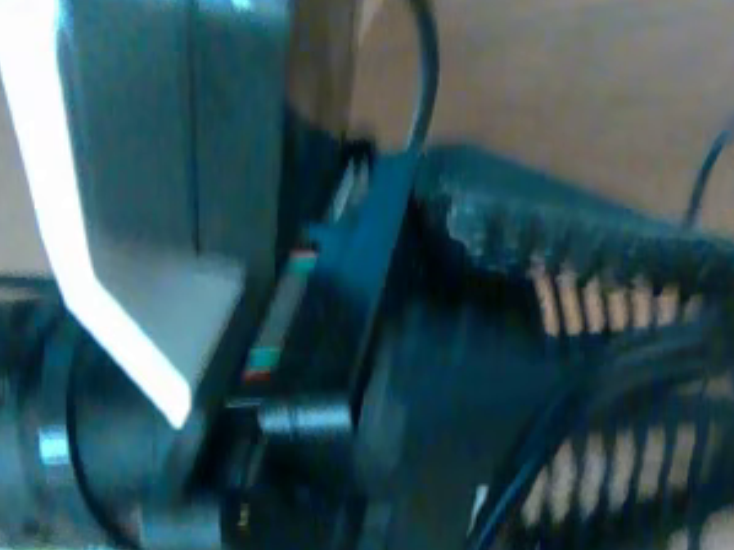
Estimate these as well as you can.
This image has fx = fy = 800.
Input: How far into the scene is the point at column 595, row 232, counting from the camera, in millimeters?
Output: 133 millimeters
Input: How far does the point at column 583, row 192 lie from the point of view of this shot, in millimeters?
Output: 142 millimeters
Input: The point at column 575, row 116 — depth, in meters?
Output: 0.659 meters
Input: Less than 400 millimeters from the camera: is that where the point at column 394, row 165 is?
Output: yes
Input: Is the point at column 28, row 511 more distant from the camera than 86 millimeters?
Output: yes
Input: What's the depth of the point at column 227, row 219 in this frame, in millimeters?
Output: 107 millimeters
